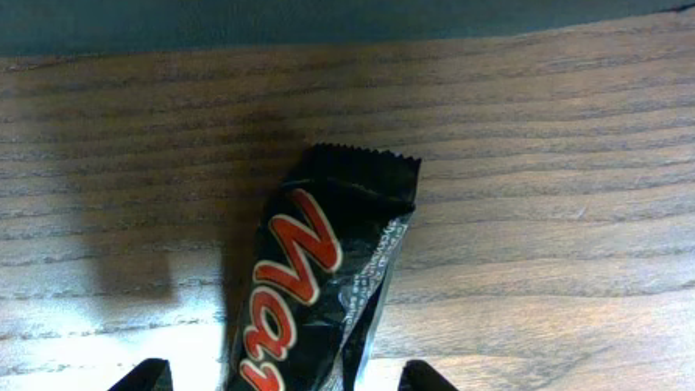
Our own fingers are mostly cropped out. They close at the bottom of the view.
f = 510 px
> how much further forward from fingertips to the dark chocolate bar at [337, 212]
[millimetres]
It's 8 mm.
> sideways + vertical offset from gripper axis to the dark chocolate bar at [337, 212]
[millimetres]
Jog 11 mm to the right and 33 mm up.
